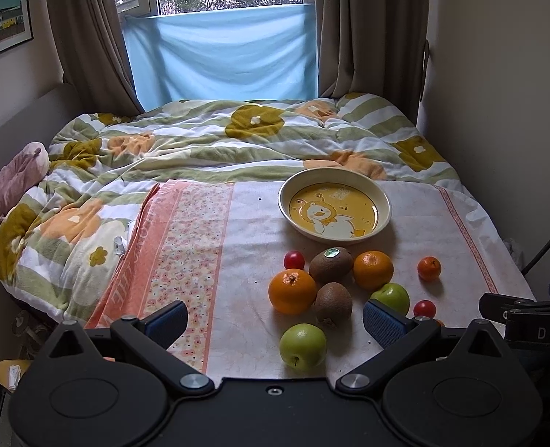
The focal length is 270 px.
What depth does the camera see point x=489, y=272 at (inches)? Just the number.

14.5

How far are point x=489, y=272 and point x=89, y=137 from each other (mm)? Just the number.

1614

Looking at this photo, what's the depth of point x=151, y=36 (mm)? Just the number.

1247

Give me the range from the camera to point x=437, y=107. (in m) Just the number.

1.170

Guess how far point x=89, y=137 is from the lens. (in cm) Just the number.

110.9

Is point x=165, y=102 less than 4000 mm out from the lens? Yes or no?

Yes

